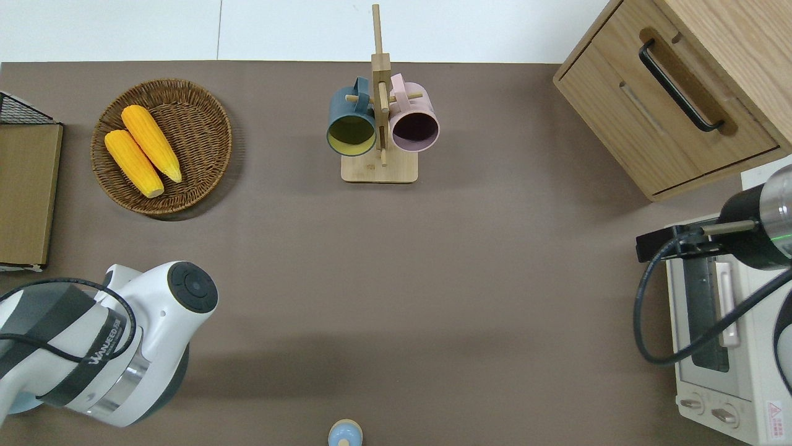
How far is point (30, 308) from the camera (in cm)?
38.4
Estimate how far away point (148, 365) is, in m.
0.44
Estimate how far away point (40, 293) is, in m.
0.40
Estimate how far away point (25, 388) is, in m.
0.39
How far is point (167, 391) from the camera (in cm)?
45.9
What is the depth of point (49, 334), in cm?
38.5
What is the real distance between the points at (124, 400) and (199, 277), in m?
0.14
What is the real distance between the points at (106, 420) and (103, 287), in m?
0.20
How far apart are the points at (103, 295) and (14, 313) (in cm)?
17.0
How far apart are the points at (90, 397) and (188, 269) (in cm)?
15.2
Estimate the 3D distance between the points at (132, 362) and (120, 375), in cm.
1.5
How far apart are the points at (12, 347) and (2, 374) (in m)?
0.02
